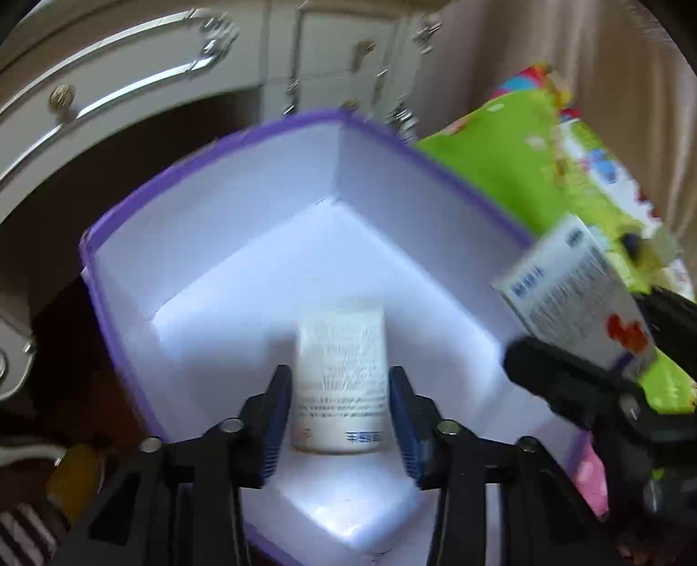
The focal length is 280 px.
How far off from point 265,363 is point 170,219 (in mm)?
128

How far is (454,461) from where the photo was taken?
6.0 cm

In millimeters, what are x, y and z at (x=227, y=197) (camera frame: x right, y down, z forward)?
(-90, -65, 192)

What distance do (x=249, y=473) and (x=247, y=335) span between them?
0.533 ft

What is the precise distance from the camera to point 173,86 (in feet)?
0.61

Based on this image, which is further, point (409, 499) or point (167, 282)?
point (167, 282)

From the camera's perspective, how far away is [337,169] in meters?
0.26

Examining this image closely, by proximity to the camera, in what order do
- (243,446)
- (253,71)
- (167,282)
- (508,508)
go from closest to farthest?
1. (508,508)
2. (243,446)
3. (167,282)
4. (253,71)

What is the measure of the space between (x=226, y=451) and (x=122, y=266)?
159mm

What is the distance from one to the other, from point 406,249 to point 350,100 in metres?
0.26

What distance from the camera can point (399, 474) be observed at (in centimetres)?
17.3

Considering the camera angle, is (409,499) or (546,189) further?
(546,189)

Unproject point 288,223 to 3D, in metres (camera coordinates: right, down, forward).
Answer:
(-0.057, -0.058, 0.264)

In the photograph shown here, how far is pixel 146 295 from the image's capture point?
17.9cm

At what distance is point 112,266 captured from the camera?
138 millimetres

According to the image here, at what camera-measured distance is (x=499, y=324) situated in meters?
0.23

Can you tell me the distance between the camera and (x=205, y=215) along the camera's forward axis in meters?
0.18

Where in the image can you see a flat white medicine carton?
(341, 371)
